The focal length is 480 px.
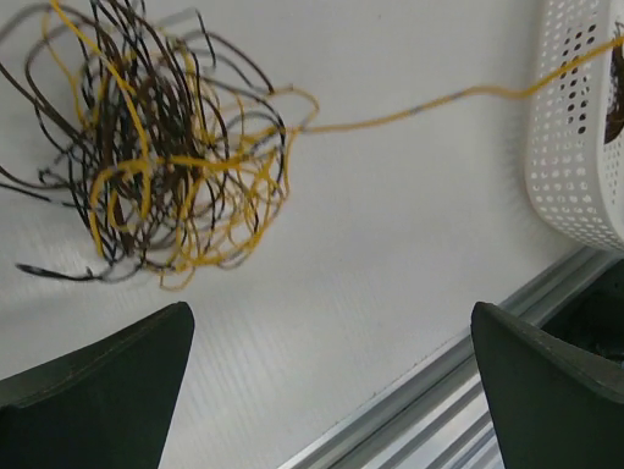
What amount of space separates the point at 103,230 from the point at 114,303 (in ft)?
0.13

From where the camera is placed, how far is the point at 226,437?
0.28 m

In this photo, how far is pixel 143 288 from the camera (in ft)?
0.87

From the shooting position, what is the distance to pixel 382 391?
350 millimetres

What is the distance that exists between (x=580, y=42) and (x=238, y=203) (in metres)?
0.34

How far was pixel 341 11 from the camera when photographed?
0.35 m

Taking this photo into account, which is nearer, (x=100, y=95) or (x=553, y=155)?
(x=100, y=95)

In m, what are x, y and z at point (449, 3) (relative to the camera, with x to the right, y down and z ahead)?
(0.116, -0.197, 0.416)

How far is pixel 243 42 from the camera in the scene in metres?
0.31

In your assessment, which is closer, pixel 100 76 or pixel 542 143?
pixel 100 76

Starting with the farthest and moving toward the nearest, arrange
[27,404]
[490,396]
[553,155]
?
[553,155] > [490,396] > [27,404]

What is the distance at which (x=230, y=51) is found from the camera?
0.30m

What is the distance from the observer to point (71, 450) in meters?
0.08

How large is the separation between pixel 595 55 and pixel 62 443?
464mm

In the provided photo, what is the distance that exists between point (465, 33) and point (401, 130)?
0.413 feet

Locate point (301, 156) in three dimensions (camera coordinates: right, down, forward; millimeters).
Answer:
(-10, -51, 325)

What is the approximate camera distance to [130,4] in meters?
0.27

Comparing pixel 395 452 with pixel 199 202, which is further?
pixel 395 452

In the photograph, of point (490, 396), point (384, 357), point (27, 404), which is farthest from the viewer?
point (384, 357)

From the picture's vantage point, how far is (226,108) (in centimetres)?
29.9

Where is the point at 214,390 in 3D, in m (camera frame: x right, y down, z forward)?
(-0.060, 0.093, 0.283)

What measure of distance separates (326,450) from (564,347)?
257 millimetres

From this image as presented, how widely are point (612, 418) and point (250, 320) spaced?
244mm
